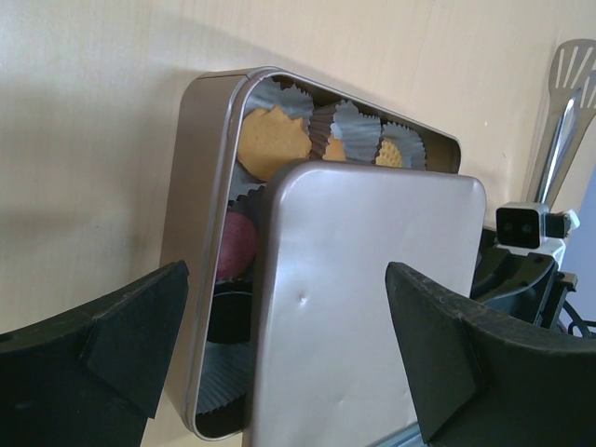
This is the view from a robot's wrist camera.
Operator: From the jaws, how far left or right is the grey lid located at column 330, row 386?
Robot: 0.9 inches to the right
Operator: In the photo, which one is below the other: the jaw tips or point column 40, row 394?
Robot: point column 40, row 394
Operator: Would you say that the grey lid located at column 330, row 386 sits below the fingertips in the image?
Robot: yes
